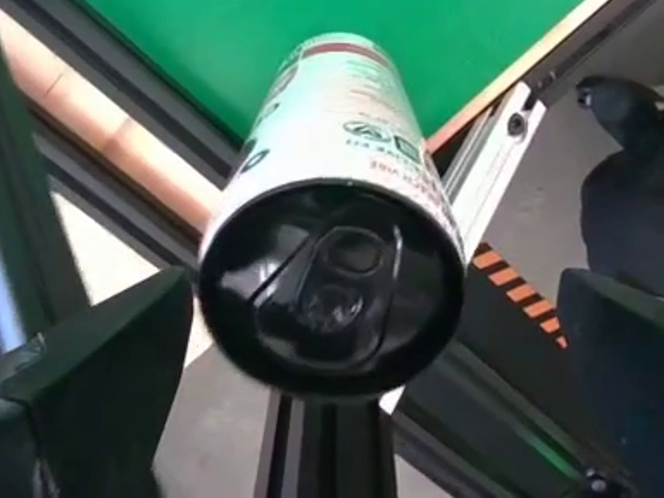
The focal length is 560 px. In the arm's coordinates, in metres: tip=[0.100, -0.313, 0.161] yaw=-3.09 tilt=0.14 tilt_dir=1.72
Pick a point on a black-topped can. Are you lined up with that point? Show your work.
Black-topped can: pixel (332, 231)
Going straight down, the gripper lands at: (374, 258)
Error right in the picture ≈ -0.009 m
Error up in the picture ≈ 0.006 m
Picture right, in the arm's axes = (cos(yaw), sin(yaw)) = (cos(-3.09), sin(-3.09)) = (-0.999, -0.052)
Picture up, in the arm's axes = (-sin(yaw), cos(yaw)) = (0.052, -0.999)
Move = error right · picture right + error up · picture up = -0.009 · (-0.999, -0.052) + 0.006 · (0.052, -0.999) = (0.009, -0.006) m
New position = tip + move = (0.100, -0.313) + (0.009, -0.006) = (0.109, -0.319) m
Distance to move = √(0.009² + (-0.006)²) = 0.011 m
Lined up (within 0.02 m)? 0.011 < 0.02, so yes
